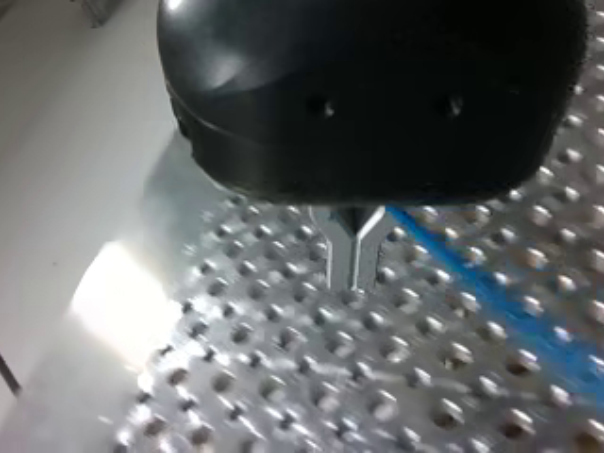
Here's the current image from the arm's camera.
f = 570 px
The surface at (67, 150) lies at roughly 5.6 ft from the camera.
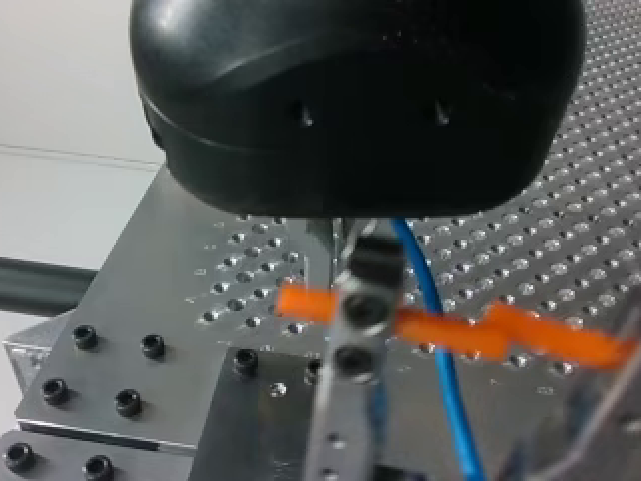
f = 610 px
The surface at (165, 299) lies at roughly 0.9 ft from the camera.
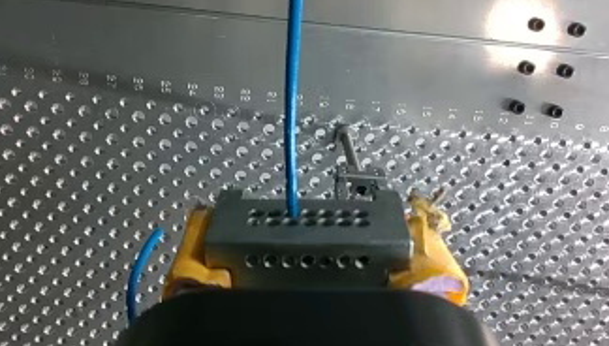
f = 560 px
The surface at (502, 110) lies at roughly 1.5 ft from the camera.
